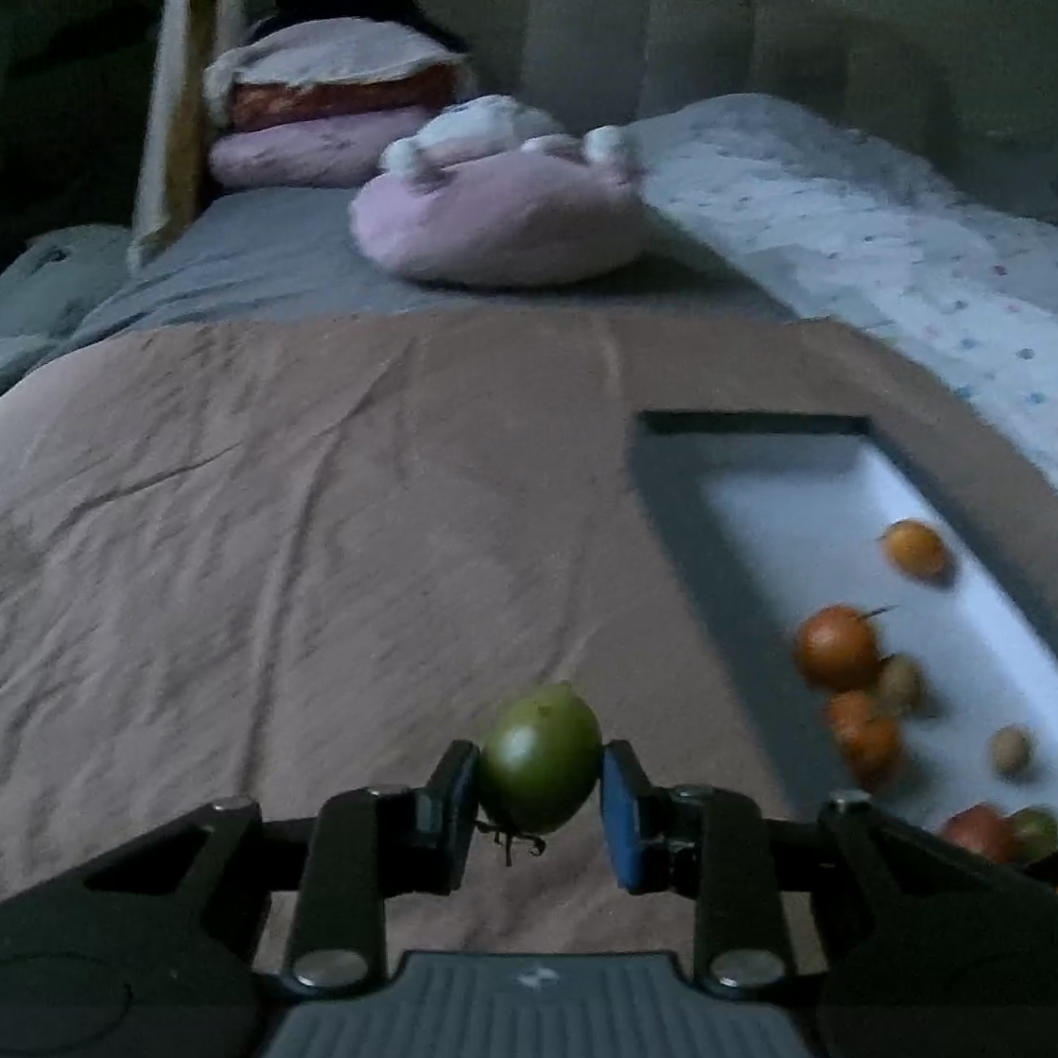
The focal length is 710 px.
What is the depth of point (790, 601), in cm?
34.2
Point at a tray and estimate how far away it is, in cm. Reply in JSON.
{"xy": [770, 513], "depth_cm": 39.5}
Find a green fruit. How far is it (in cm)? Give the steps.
Position in the image: (539, 761)
Opposite edges: (487, 814), (591, 710)
Size in the image = √((591 − 487)² + (814 − 710)²) = 147 px
Actual size ≈ 3.2 cm
Depth = focal length × actual size ÷ size in the image = 710 × 3.2 ÷ 147 = 15.5 cm
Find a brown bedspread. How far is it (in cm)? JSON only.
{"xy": [270, 561], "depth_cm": 33.3}
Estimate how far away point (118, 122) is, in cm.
116.3
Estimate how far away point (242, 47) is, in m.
0.926
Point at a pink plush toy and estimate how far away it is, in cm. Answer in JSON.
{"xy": [549, 211], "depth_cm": 59.2}
